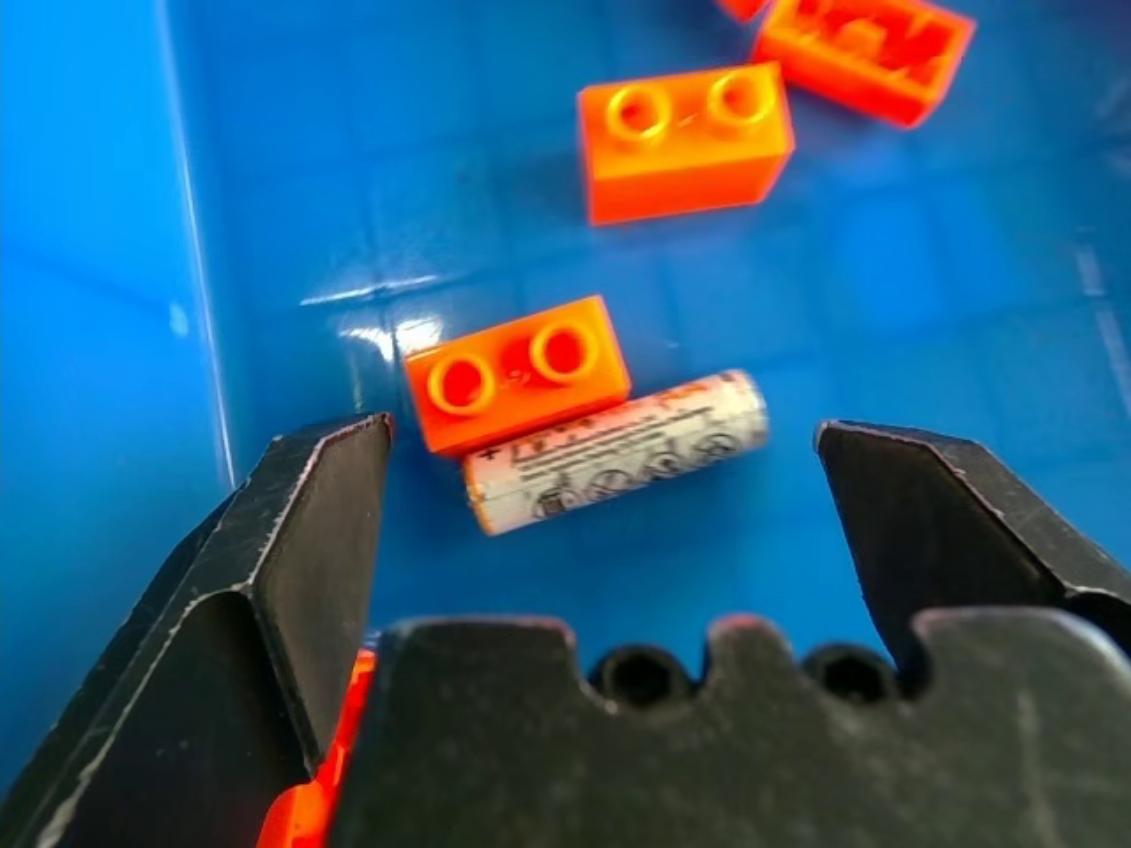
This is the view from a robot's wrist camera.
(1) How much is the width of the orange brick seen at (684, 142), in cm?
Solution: 2.4 centimetres
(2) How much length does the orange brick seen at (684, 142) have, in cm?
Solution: 3.4 centimetres
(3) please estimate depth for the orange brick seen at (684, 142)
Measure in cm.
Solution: 11.5 centimetres
